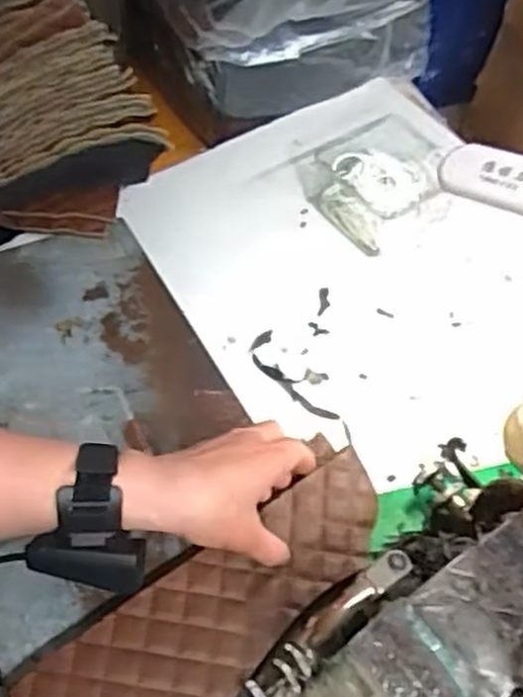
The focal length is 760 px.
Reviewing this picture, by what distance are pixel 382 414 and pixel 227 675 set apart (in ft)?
0.775

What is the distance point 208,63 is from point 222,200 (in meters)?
0.124

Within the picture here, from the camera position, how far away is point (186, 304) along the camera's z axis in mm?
626

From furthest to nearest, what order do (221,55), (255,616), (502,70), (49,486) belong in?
1. (502,70)
2. (221,55)
3. (255,616)
4. (49,486)

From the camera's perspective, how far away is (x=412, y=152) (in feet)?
2.315

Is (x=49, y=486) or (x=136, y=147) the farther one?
(x=136, y=147)

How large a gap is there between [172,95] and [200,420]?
16.24 inches

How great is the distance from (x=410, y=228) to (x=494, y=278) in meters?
0.083

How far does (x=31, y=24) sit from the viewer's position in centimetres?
61.5

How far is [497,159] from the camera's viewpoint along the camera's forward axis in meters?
0.403

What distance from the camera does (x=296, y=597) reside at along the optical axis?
484 millimetres

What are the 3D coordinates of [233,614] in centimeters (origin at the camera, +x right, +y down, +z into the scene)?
(-1.7, 16.8, 46.8)

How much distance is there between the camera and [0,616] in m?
0.470

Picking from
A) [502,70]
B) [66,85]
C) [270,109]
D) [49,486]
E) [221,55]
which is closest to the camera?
[49,486]

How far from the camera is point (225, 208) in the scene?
69.8 cm

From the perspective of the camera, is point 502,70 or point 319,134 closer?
point 319,134

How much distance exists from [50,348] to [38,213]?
13.6 cm

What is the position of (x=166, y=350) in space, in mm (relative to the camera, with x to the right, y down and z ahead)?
(-76, 2, 598)

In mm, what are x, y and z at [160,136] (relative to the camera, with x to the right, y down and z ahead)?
(-83, -170, 627)

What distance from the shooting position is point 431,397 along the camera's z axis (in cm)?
60.9

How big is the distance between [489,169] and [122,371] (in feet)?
1.001

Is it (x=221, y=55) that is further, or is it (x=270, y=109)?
(x=270, y=109)

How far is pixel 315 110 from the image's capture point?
2.589 feet
